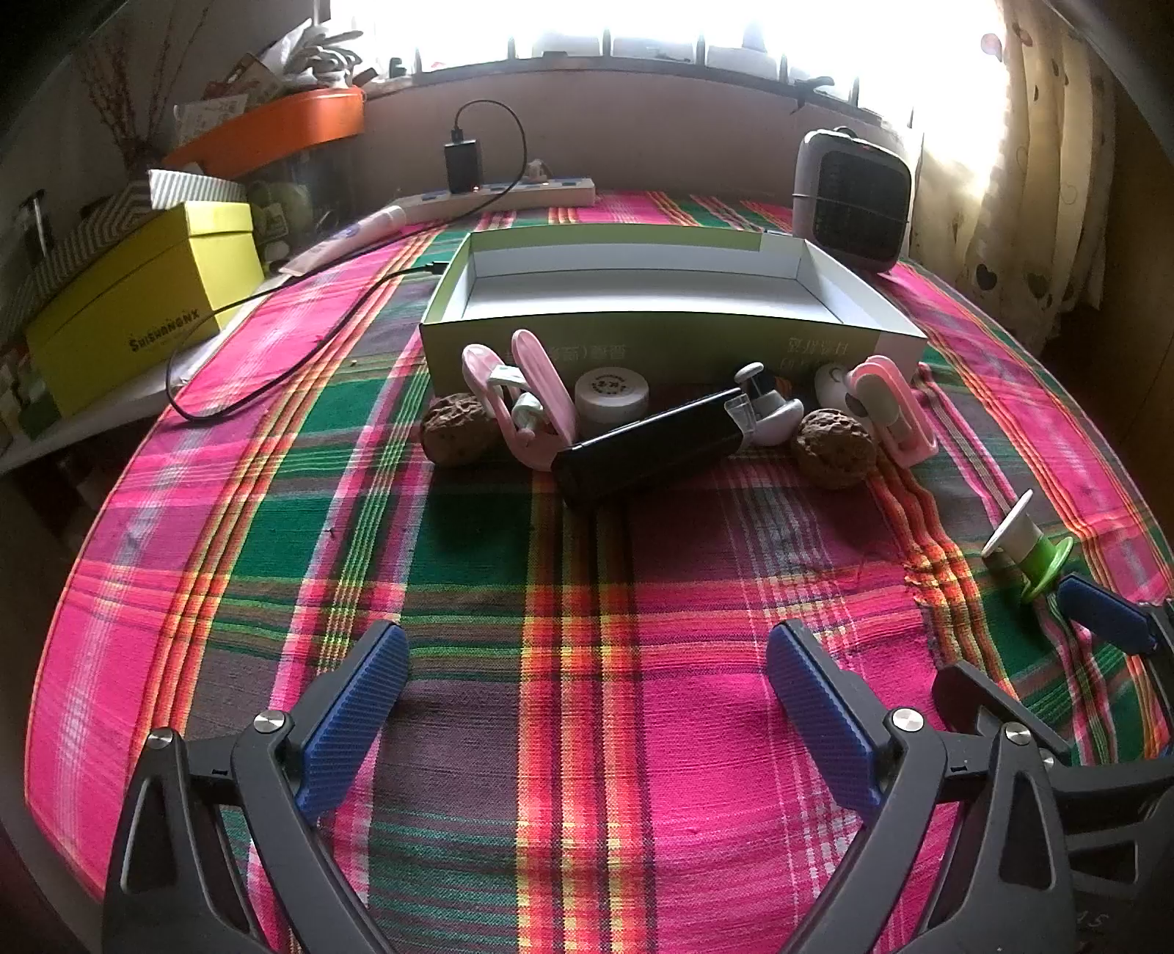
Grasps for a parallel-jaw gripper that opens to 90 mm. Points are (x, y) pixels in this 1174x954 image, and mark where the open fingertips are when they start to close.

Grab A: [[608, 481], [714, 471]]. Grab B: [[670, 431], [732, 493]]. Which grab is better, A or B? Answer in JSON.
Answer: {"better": "B", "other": "too_narrow"}

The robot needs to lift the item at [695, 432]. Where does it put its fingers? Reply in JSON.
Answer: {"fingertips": [[542, 520], [758, 444]]}

